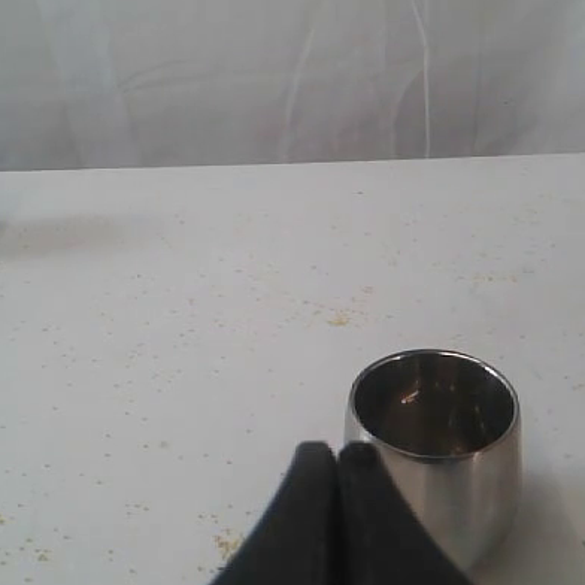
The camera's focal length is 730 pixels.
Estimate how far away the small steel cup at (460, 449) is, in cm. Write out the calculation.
True size ≈ 8.3 cm
Endpoints: (382, 360), (515, 511)
Apparent size = √((515 - 382)² + (511 - 360)²) = 201 px
Depth = focal length · true size / apparent size = 730 · 8.3 / 201 = 30.1 cm
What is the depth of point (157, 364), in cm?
44.0
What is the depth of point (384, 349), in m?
0.442
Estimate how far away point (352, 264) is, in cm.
53.9
